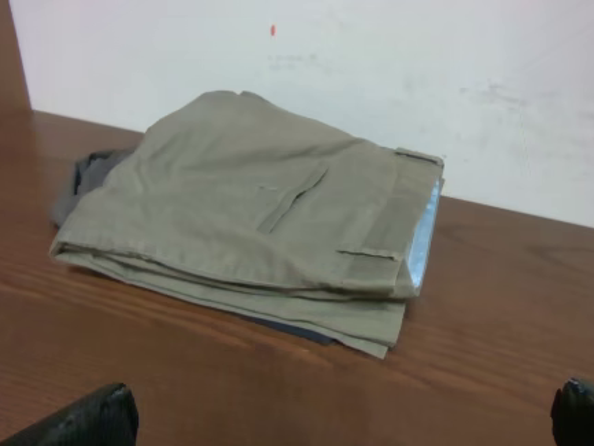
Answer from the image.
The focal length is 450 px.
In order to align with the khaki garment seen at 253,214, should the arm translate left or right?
Left
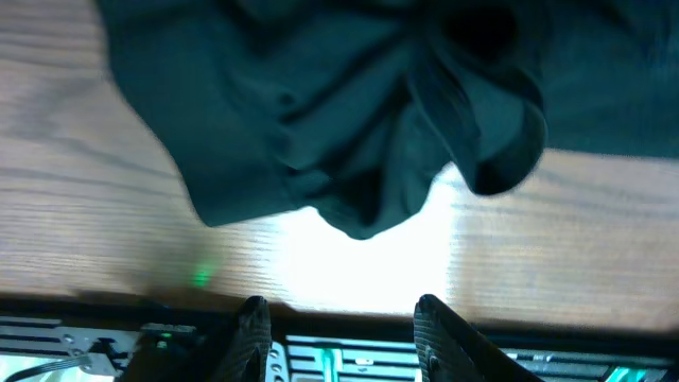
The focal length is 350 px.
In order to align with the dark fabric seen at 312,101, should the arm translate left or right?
Left
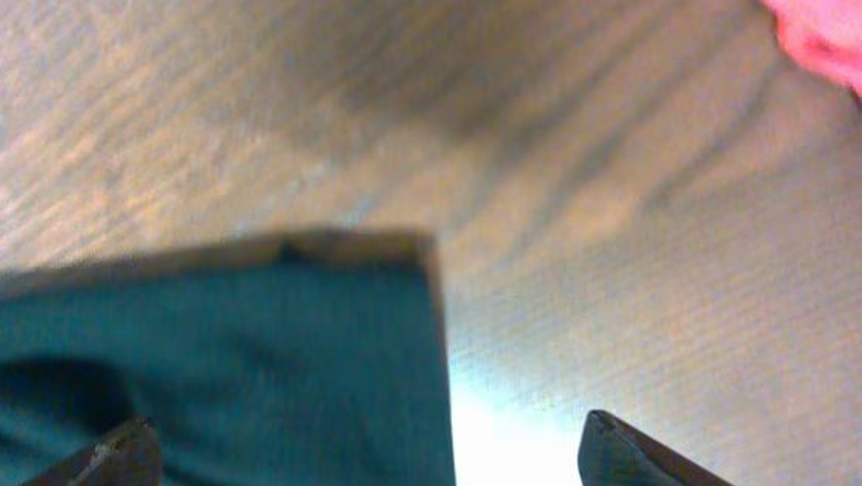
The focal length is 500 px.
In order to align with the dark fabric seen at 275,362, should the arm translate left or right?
Left
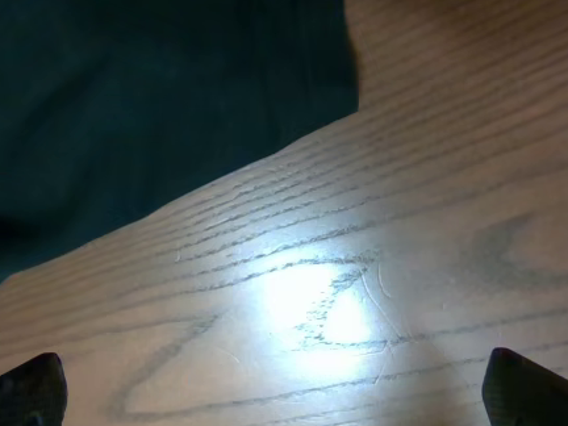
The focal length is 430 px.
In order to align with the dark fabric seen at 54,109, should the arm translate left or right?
Left
